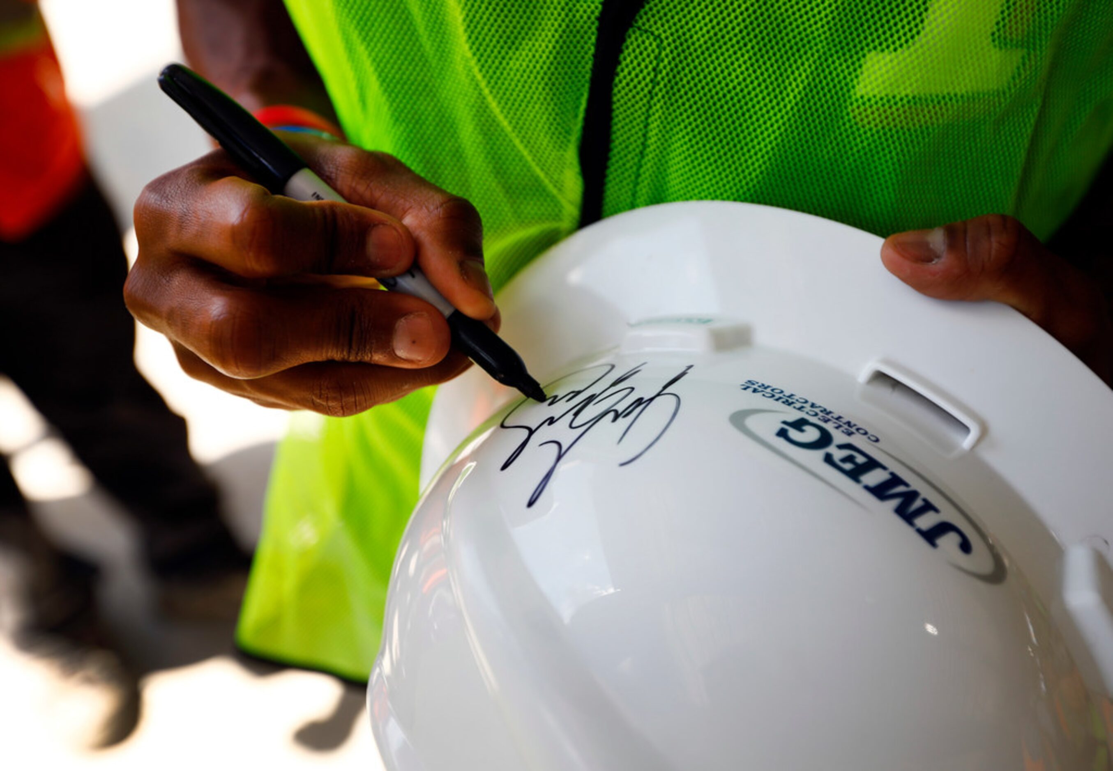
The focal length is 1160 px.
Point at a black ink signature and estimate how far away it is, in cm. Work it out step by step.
Location: (592, 415)
Edges: (501, 469), (690, 368)
Span in the image = sqrt((690 - 501)^2 + (469 - 368)^2) = 214 px
Actual span ≈ 5.5 cm
Distance from the camera = focal length * actual span / span in the image = 1160 * 5.5 / 214 = 29.8 cm
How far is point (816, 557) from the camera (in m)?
0.258
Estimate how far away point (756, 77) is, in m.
0.322
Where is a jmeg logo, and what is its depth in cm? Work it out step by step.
Location: (877, 485)
Edges: (741, 409), (1004, 565)
Span in the image = sqrt((1004 - 741)^2 + (565 - 409)^2) = 306 px
Actual span ≈ 7.2 cm
Distance from the camera = focal length * actual span / span in the image = 1160 * 7.2 / 306 = 27.3 cm
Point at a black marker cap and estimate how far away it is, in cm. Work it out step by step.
Location: (233, 127)
Edges: (165, 68), (289, 177)
Span in the image = sqrt((289 - 165)^2 + (177 - 68)^2) = 165 px
Actual span ≈ 4.8 cm
Distance from the camera = focal length * actual span / span in the image = 1160 * 4.8 / 165 = 33.7 cm
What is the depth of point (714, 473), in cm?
26.9
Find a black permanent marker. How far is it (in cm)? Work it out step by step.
Location: (315, 188)
Edges: (168, 68), (542, 398)
Span in the image = sqrt((542 - 168)^2 + (398 - 68)^2) = 499 px
Actual span ≈ 14.4 cm
Distance from the camera = focal length * actual span / span in the image = 1160 * 14.4 / 499 = 33.5 cm
